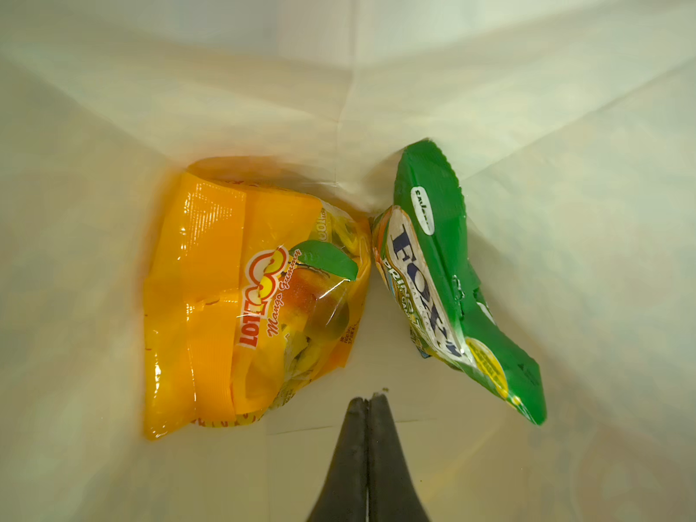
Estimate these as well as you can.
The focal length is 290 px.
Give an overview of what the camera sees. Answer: The camera looks down into a pale container holding two shiny snack packets. On the left is an orange packet with mango pictures, and on the right is a green one with the word FOX'S on it. The dark tip of a gripper points in from the bottom edge.
Is the point at (99,193) more distant from the camera than 2 inches? True or false? Answer: true
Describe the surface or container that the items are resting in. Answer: The items lie at the bottom of what looks like a pale, cream-coloured bag or box with tall sides.
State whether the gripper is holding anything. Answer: The gripper's dark jaws look closed, and they aren't holding any of the items.
